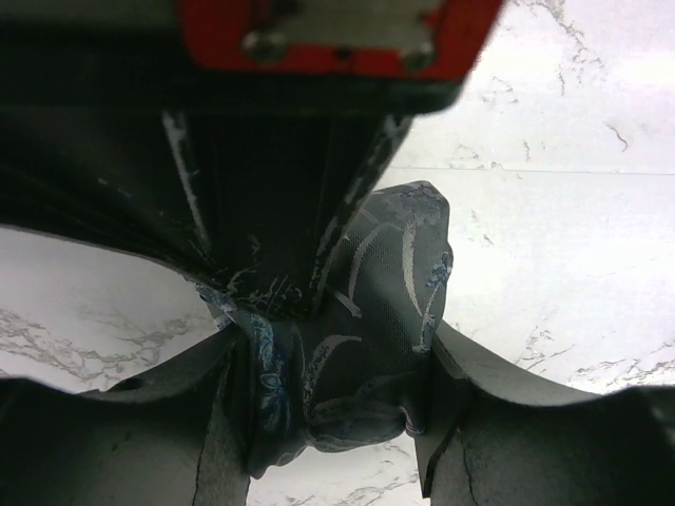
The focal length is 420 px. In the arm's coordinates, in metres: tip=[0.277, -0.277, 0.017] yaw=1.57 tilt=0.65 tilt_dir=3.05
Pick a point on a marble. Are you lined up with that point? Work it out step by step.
Marble: pixel (550, 160)
Where the gripper would land, going straight down: (339, 306)
Error right in the image: about 0.079 m
Error up in the image: about 0.050 m
Image right, in the arm's axes = (cos(yaw), sin(yaw)) = (cos(1.57), sin(1.57)) = (0.001, 1.000)
Image up, in the arm's axes = (-sin(yaw), cos(yaw)) = (-1.000, 0.001)
Move = error right * image right + error up * image up = 0.079 * (0.001, 1.000) + 0.050 * (-1.000, 0.001) = (-0.050, 0.079) m
Goal = tip + move = (0.277, -0.277) + (-0.050, 0.079) = (0.227, -0.198) m
Length of the move = sqrt((-0.050)^2 + 0.079^2) = 0.093 m
Lined up (within 0.02 m)? 0.093 >= 0.02, so no
